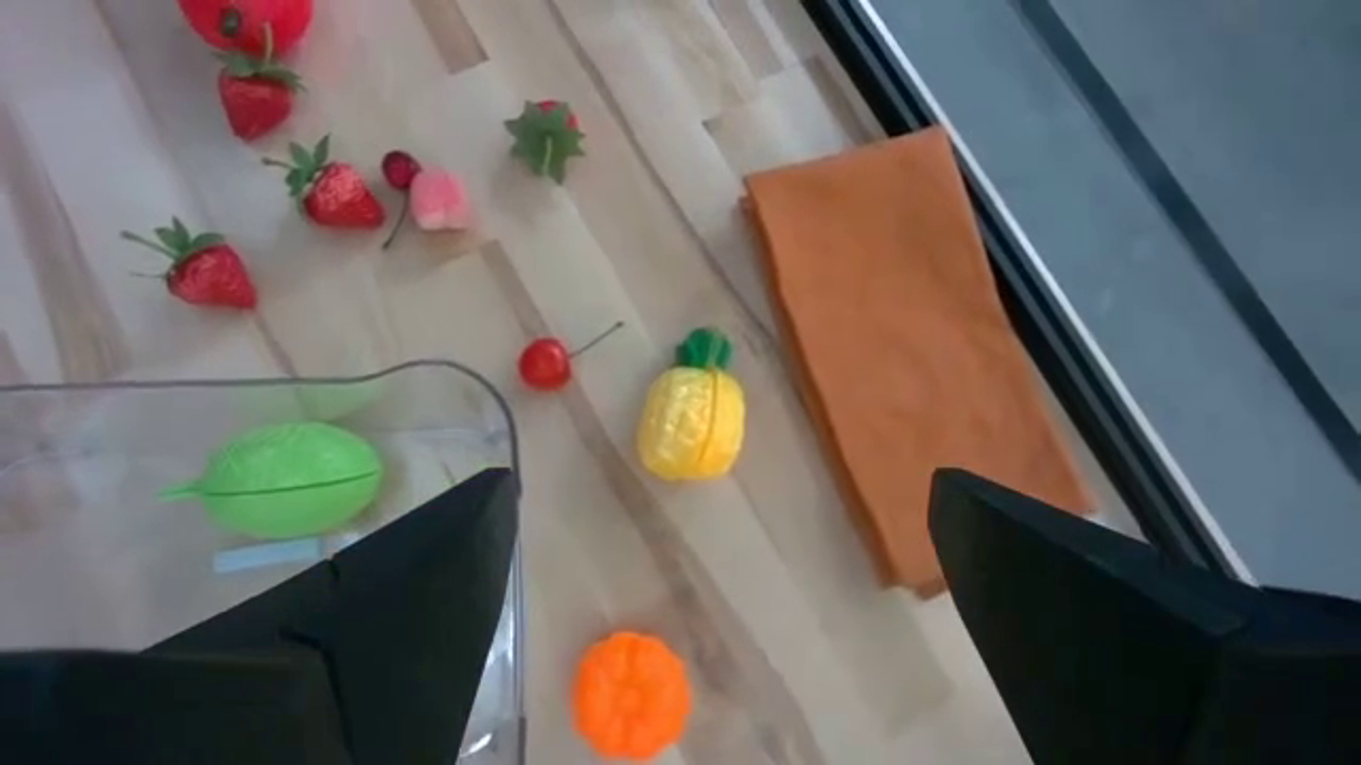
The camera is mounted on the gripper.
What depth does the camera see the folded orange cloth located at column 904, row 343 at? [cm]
37.0 cm.
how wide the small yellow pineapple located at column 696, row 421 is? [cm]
4.7 cm.
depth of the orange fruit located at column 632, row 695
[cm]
29.1 cm.
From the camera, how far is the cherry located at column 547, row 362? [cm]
33.2 cm.
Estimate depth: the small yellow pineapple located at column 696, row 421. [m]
0.312 m.
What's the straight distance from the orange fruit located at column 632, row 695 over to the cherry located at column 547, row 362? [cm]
15.4 cm.
